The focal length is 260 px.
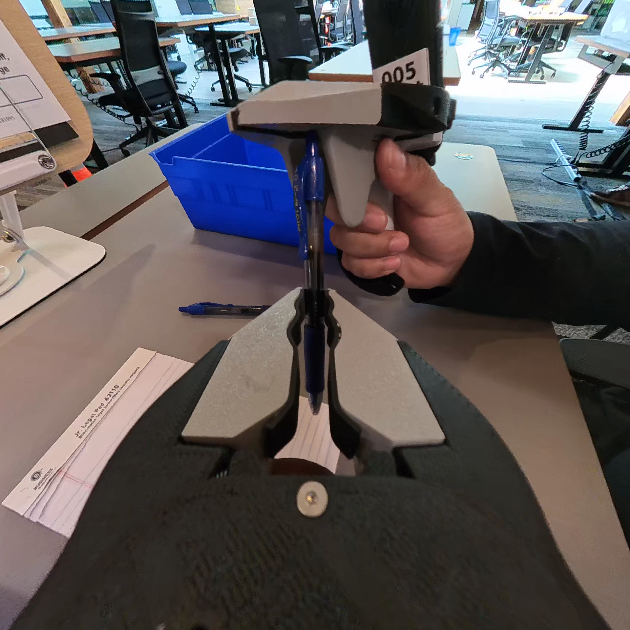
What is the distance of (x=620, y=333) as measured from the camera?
1.11 metres

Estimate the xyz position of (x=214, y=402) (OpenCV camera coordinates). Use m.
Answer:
(-0.028, 0.024, 0.072)

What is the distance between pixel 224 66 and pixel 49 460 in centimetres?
519.6

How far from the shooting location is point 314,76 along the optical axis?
1.38m

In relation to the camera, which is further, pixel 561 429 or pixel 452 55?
pixel 452 55

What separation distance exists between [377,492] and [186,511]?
35 mm

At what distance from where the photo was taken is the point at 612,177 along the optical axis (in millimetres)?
2160

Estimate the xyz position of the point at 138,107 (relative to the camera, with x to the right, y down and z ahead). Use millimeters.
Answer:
(-1513, -1780, 2267)

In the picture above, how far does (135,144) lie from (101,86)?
4.961 feet

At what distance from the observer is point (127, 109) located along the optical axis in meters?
2.28

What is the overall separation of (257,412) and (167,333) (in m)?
0.24

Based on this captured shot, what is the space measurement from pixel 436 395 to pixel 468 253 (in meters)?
0.20

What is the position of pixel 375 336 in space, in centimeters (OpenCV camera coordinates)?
(2.2, 0.8, 9.7)

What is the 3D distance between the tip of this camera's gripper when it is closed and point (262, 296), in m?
0.16

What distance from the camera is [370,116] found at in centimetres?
11.3

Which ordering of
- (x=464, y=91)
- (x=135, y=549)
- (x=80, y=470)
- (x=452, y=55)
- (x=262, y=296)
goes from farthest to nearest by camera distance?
(x=464, y=91) → (x=452, y=55) → (x=262, y=296) → (x=80, y=470) → (x=135, y=549)

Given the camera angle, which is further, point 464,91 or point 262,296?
point 464,91

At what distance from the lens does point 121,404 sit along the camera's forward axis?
0.717ft

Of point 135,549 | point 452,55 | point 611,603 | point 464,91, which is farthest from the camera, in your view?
point 464,91

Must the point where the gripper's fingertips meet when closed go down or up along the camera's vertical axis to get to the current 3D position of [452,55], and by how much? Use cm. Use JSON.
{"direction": "up", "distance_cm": 162.0}

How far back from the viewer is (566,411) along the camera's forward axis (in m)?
0.21

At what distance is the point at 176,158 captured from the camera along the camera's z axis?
29.7 cm

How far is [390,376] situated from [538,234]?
257 millimetres

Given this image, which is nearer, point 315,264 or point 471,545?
point 471,545

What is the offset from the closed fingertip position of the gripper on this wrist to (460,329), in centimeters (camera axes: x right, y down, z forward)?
(14.6, 2.9, 11.2)

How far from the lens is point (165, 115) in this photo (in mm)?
2861

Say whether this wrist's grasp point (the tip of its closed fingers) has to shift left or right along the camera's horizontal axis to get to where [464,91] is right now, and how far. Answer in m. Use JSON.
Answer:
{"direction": "right", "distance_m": 2.319}
